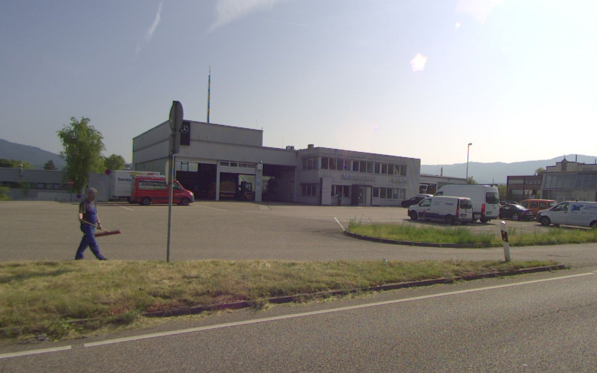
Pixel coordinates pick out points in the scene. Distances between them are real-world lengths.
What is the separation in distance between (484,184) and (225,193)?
31.8 meters

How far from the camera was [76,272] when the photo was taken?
6.23 m

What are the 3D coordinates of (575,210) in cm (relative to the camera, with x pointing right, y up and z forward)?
(1889, -160, 2668)

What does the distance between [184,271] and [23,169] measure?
8869cm

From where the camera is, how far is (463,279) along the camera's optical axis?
26.1 ft

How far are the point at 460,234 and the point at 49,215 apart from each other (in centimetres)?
1856

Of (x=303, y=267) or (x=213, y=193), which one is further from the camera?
(x=213, y=193)

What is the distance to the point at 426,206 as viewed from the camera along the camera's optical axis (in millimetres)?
27287

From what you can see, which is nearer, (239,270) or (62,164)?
(239,270)

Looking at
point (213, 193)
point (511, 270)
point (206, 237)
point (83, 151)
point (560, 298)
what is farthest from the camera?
point (83, 151)

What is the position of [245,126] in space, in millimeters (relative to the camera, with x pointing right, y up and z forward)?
(-6248, 6769, 47620)

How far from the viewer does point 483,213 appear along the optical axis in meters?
27.4

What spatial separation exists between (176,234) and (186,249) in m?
3.23

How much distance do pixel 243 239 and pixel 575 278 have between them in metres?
9.41

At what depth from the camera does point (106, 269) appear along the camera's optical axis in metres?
6.61

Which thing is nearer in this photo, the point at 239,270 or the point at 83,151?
the point at 239,270

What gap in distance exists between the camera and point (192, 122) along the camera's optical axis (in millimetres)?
44350

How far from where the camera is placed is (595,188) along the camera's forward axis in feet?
200

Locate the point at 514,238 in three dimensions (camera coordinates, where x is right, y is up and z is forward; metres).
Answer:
(9.07, -2.10, 16.46)

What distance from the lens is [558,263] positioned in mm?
10001

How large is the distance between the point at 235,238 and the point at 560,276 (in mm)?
9545

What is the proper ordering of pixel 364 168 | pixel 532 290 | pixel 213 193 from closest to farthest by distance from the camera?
pixel 532 290 → pixel 213 193 → pixel 364 168

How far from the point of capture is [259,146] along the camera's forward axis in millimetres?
48674
